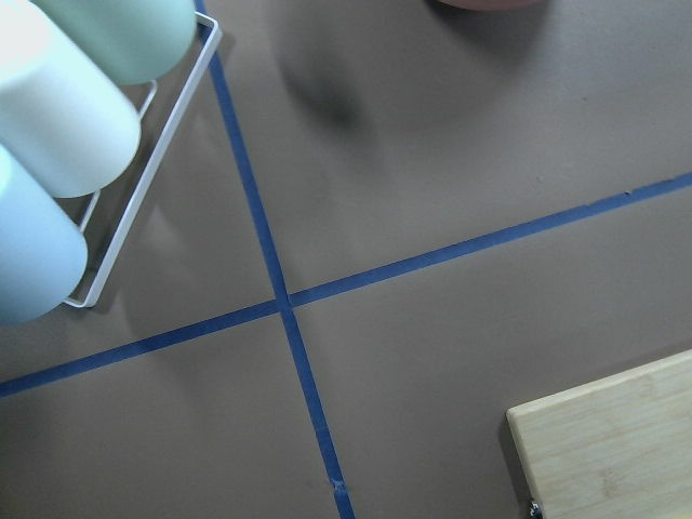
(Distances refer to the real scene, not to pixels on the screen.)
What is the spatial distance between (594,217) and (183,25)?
0.987ft

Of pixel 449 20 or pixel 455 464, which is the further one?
pixel 449 20

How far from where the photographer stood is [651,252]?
36.4 centimetres

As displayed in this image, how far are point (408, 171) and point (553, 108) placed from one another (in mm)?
117

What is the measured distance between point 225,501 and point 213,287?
0.148 meters

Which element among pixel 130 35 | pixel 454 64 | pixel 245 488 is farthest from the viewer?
pixel 454 64

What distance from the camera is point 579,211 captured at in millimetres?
366

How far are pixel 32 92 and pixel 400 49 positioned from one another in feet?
0.812

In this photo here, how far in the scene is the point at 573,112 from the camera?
371 millimetres

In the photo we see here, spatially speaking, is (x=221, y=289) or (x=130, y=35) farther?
(x=221, y=289)

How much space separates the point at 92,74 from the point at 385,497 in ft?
1.034

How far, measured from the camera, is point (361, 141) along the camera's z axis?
36.7cm

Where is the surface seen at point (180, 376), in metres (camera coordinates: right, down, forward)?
(-0.117, 0.080, 0.353)

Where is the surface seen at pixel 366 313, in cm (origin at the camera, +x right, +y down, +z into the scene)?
(1.4, 3.6, 35.8)

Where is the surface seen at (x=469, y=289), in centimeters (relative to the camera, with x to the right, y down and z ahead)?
(8.8, 1.9, 36.0)

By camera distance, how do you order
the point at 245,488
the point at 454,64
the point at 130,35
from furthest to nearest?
1. the point at 454,64
2. the point at 245,488
3. the point at 130,35

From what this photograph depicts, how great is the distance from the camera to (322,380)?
1.163 feet

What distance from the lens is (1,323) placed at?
0.842ft

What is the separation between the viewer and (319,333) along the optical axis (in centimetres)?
35.7

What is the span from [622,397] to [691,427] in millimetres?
54

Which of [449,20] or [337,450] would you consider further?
[449,20]

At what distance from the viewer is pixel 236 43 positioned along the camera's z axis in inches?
14.61

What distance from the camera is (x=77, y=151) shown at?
0.836 ft
